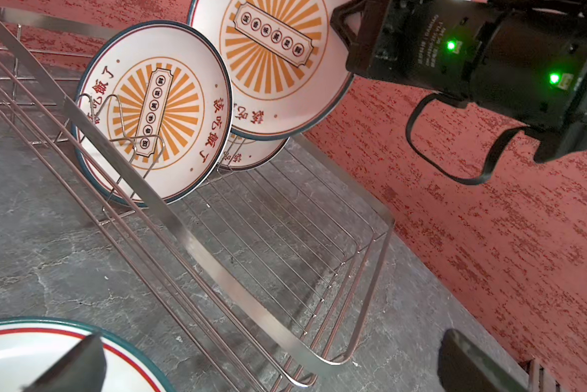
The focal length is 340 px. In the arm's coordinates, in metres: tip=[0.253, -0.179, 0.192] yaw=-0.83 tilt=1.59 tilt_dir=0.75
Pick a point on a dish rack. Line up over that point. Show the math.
Dish rack: at (191, 244)
Spot straight below the gripper: below the image
Error right in the image ≈ -0.014 m
Error up in the image ≈ 0.115 m
Image right, in the arm's axes = (cos(yaw), sin(yaw)) = (cos(-0.83), sin(-0.83)) = (0.675, -0.738)
Image up, in the arm's axes = (-sin(yaw), cos(yaw)) = (0.738, 0.675)
Move = error right · image right + error up · image up = -0.014 · (0.675, -0.738) + 0.115 · (0.738, 0.675) = (0.075, 0.088) m
New position = tip + move = (0.253, -0.179) + (0.075, 0.088) = (0.328, -0.091) m
Distance to move = √(0.075² + 0.088²) = 0.116 m
Lined up before the move (within 0.02 m)? 0.116 ≥ 0.02, so no
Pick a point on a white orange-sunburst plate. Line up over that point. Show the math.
White orange-sunburst plate: at (273, 31)
Spot straight below the gripper: below the image
Error right in the image ≈ -0.018 m
Error up in the image ≈ 0.311 m
Image right, in the arm's axes = (cos(yaw), sin(yaw)) = (cos(-0.83), sin(-0.83)) = (0.675, -0.738)
Image up, in the arm's axes = (-sin(yaw), cos(yaw)) = (0.738, 0.675)
Move = error right · image right + error up · image up = -0.018 · (0.675, -0.738) + 0.311 · (0.738, 0.675) = (0.217, 0.223) m
New position = tip + move = (0.253, -0.179) + (0.217, 0.223) = (0.470, 0.044) m
Distance to move = √(0.217² + 0.223²) = 0.311 m
Lined up before the move (within 0.02 m)? 0.311 ≥ 0.02, so no
